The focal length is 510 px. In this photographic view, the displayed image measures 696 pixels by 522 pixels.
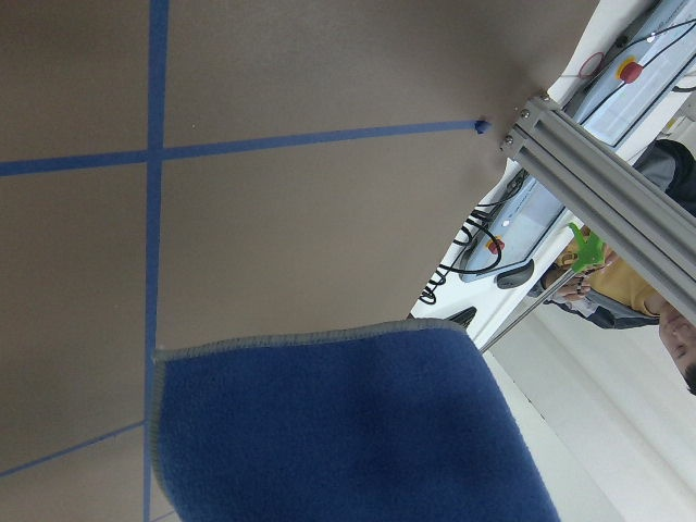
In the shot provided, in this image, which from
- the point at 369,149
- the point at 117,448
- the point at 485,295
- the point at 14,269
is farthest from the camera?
the point at 485,295

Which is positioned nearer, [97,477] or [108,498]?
[97,477]

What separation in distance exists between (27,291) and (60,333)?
0.202ft

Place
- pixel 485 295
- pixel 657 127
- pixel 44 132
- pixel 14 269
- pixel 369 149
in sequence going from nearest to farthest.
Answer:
pixel 44 132 < pixel 14 269 < pixel 369 149 < pixel 657 127 < pixel 485 295

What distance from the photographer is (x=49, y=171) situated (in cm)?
30.7

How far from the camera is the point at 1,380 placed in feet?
1.378

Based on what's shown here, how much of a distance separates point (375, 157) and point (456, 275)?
0.639m

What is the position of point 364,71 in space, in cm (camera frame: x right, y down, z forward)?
(1.2, -14.5, 38.1)

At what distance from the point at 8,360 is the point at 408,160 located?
38.8 centimetres

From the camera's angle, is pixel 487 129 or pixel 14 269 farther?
pixel 487 129

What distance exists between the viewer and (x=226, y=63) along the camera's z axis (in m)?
0.317

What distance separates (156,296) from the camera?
444 mm

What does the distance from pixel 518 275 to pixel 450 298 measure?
0.193 m

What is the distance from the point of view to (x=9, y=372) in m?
0.418

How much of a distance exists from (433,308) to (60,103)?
0.929 m

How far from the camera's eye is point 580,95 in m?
0.762

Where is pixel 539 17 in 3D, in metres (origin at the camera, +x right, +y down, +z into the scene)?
(0.167, -0.215, 0.440)

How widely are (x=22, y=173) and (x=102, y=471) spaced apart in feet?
1.576

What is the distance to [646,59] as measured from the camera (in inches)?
29.48

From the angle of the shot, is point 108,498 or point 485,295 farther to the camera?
point 485,295

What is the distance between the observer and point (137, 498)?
769 millimetres

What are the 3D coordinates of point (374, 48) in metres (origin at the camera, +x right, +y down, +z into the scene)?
(0.019, -0.158, 0.370)

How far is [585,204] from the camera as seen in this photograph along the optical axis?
49.5 centimetres
